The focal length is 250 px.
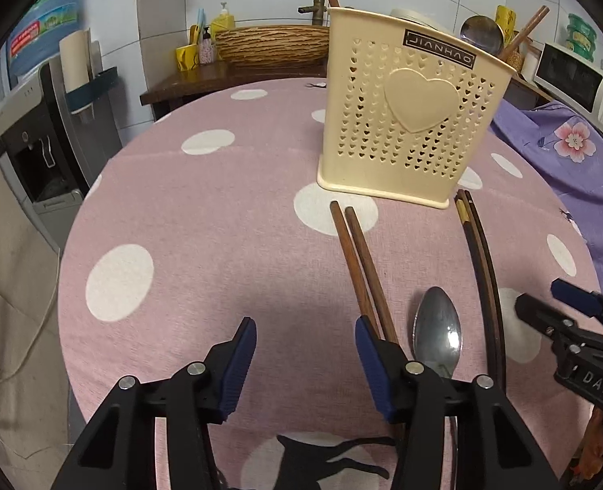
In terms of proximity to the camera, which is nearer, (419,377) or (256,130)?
(419,377)

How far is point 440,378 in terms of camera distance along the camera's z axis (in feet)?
0.207

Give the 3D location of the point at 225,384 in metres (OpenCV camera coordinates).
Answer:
(-0.025, 0.044, 0.068)

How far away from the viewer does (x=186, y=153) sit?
10.24 inches

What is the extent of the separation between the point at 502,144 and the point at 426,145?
44.3 centimetres

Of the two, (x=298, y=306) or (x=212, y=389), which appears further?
(x=298, y=306)

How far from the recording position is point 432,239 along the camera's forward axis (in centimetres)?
18.8

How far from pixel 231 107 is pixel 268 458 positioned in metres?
0.440

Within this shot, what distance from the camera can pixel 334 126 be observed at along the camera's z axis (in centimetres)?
17.2

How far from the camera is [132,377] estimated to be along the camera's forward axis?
0.061 meters

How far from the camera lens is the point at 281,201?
0.206 m

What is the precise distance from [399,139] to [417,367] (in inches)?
6.55

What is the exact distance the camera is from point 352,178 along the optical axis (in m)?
0.209

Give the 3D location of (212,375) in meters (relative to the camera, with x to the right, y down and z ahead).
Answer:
(-0.030, 0.043, 0.071)

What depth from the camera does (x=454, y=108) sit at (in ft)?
0.446

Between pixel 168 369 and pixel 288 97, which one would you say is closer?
pixel 168 369

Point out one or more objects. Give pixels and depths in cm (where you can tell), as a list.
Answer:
- metal spoon [436,328]: 12.1 cm
- cream utensil holder [412,118]: 15.2 cm
- metal ladle bowl [481,30]

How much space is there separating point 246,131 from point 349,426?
1.063 ft
